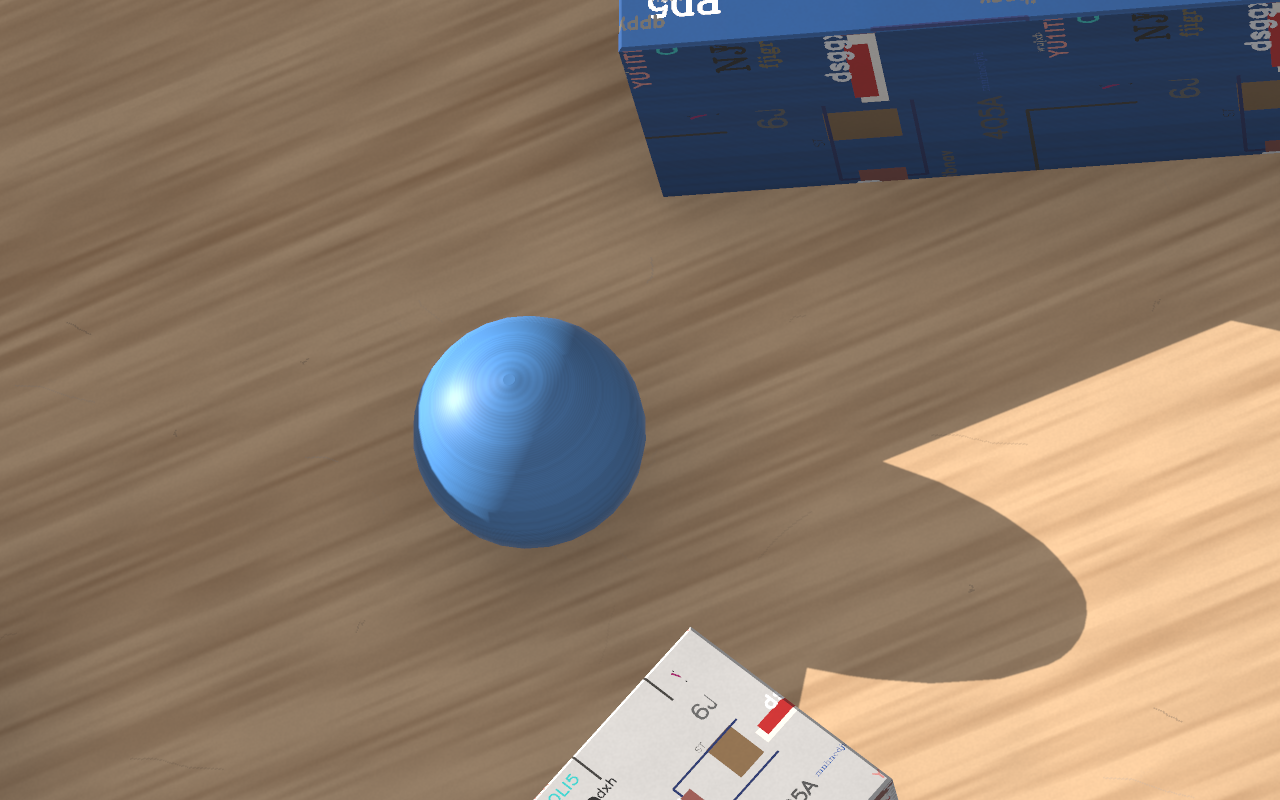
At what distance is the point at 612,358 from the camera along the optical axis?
1257 millimetres

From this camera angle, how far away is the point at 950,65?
126.1 centimetres

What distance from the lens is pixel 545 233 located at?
132.2 centimetres

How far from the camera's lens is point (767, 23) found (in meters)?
1.253

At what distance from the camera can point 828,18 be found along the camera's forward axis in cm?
125.1

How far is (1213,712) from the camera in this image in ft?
4.053

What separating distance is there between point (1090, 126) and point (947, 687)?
0.147 metres

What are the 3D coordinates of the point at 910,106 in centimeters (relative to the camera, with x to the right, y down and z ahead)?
(6.7, -7.2, 127.9)

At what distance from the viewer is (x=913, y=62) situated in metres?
1.260

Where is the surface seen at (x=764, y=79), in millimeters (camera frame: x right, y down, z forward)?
(30, -78, 1268)

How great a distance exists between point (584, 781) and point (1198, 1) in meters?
0.241

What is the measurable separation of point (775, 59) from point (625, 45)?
1.44 inches

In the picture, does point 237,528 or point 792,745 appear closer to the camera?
point 792,745

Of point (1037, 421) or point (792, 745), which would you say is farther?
point (1037, 421)

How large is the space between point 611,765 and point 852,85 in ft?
0.645

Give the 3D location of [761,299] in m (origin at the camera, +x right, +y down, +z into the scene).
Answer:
(0.031, -0.025, 1.304)

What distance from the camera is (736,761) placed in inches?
45.94

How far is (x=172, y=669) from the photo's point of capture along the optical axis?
4.209 feet

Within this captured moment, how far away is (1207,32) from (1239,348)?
0.082 metres
